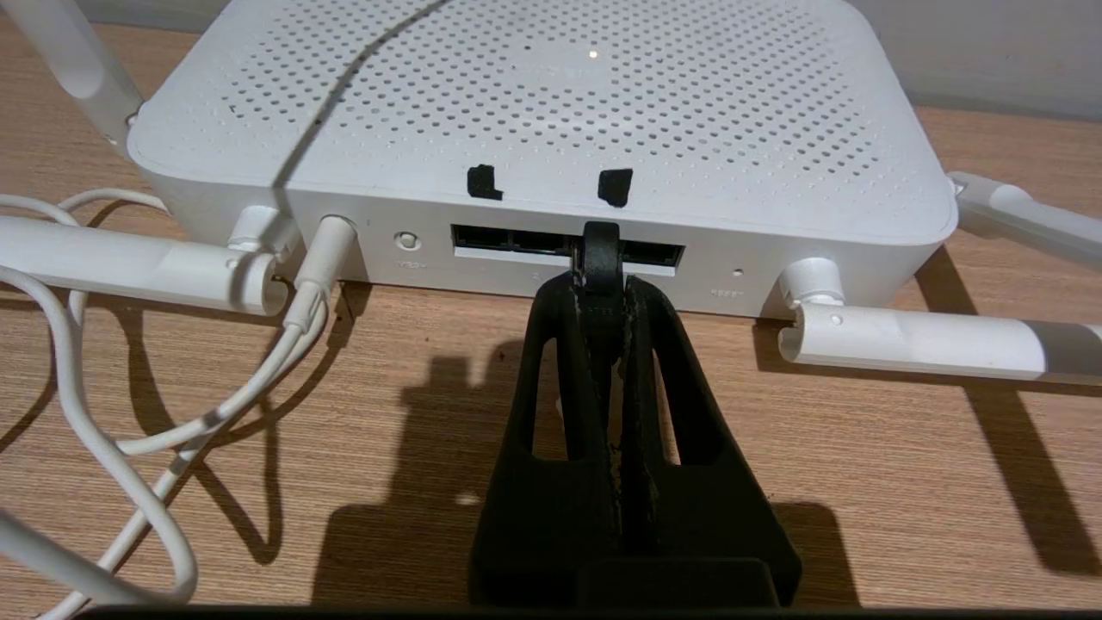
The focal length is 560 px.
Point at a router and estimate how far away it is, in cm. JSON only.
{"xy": [472, 123], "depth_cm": 15.2}
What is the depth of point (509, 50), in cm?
16.7
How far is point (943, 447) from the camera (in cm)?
15.4
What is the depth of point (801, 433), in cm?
15.6
